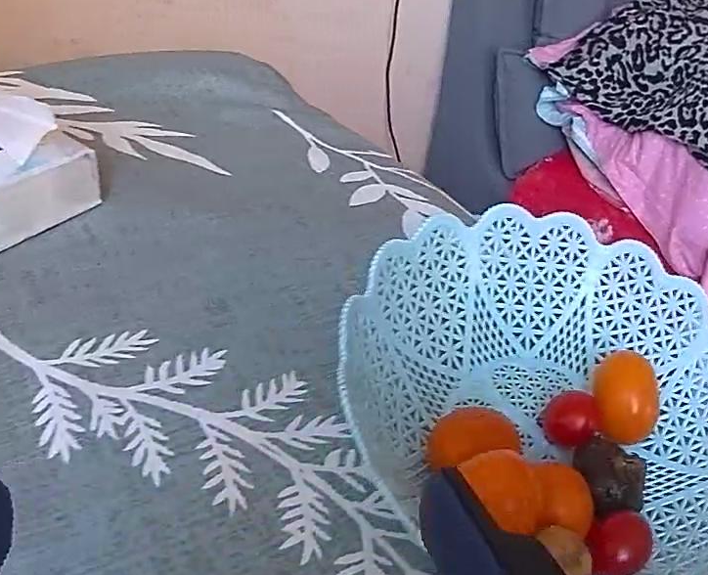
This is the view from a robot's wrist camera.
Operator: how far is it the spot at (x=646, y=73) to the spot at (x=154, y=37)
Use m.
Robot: 1.14
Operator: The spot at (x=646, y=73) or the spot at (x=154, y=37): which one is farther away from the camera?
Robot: spot at (x=646, y=73)
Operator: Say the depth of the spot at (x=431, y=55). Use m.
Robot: 1.54
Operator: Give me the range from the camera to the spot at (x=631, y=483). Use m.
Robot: 0.23
